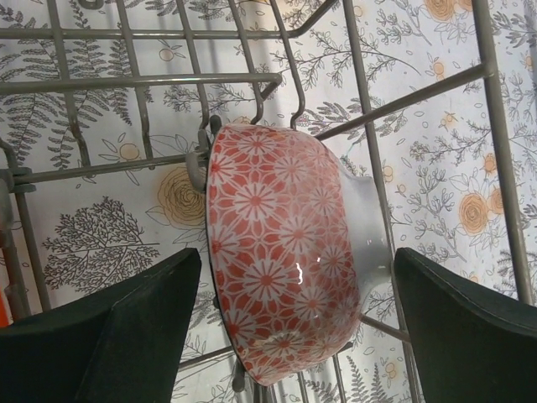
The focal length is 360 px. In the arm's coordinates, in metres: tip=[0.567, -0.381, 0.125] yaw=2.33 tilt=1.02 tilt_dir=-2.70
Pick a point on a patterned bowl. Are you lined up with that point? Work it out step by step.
Patterned bowl: at (299, 251)
Where the gripper would land, going straight down: (299, 250)
Error right in the image ≈ -0.015 m
Error up in the image ≈ 0.002 m
Image right, in the arm's axes = (cos(yaw), sin(yaw)) = (cos(2.33), sin(2.33)) = (-0.688, 0.725)
Image up, in the arm's axes = (-sin(yaw), cos(yaw)) = (-0.725, -0.688)
Move = error right × image right + error up × image up = -0.015 × (-0.688, 0.725) + 0.002 × (-0.725, -0.688) = (0.009, -0.012) m
New position = tip + move = (0.567, -0.381) + (0.009, -0.012) = (0.576, -0.393) m
Distance to move = √(0.009² + (-0.012)²) = 0.015 m
Lined up (within 0.02 m)? 0.015 < 0.02, so yes
